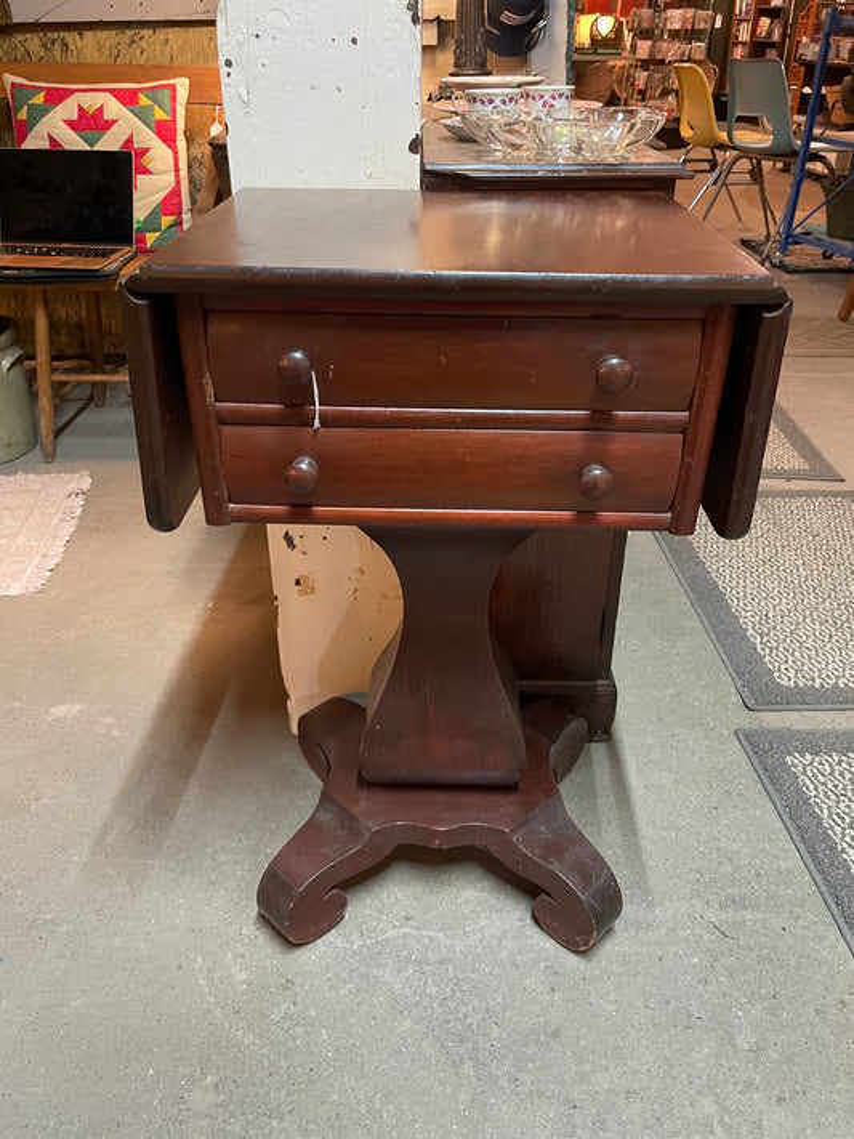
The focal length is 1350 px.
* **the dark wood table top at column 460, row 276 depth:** 1.14 meters.
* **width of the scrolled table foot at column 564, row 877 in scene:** 0.09 meters.
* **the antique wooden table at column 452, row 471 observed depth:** 1.23 meters.
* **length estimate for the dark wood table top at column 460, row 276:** 0.59 meters.
